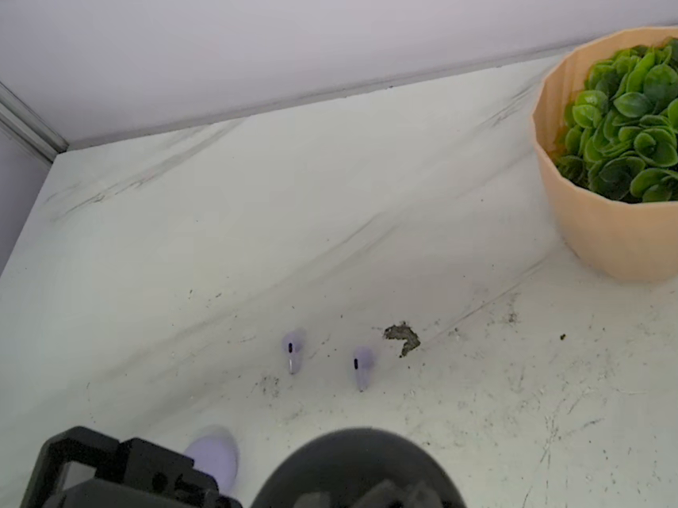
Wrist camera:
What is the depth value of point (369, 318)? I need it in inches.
18.3 inches
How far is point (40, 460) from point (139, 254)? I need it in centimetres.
45.5 centimetres
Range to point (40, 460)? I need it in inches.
7.0 inches
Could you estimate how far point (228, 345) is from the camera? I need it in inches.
20.0 inches
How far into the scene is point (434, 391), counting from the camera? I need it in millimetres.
415 millimetres
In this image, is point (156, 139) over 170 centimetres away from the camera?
no
